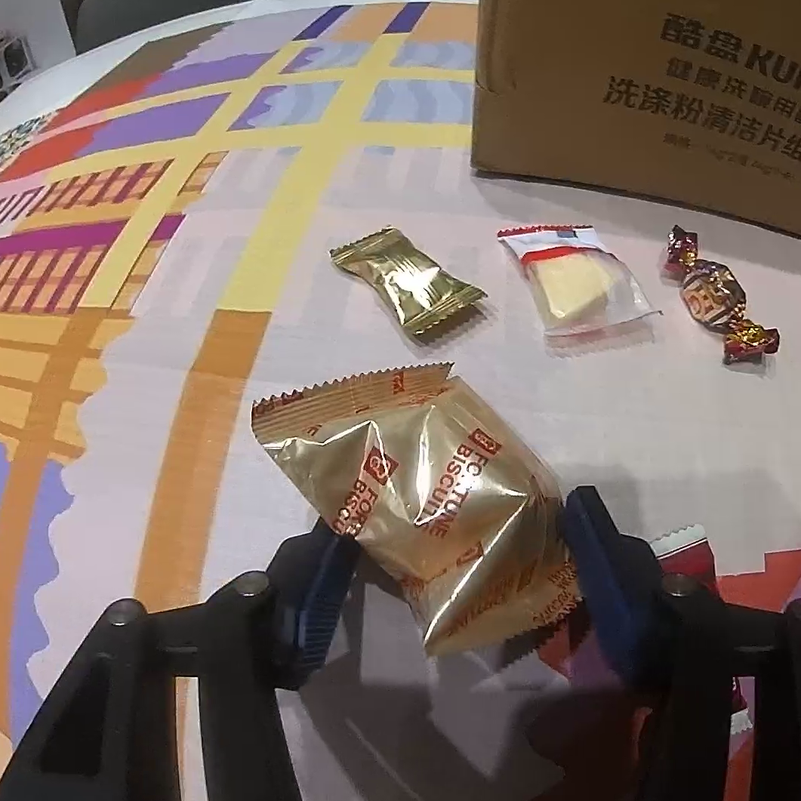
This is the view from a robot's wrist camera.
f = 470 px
**i want the cardboard box at (668, 43) where the gold packet at (404, 459) is. how far left/right, up/down and forward/back in camera terms? (Unit: centimetres) Count left and down and forward as positive.**
(+8.9, +14.2, -3.7)

**Hey, can you tell me if the gold packet is wider than 7 cm? Reply YES or NO.**
NO.

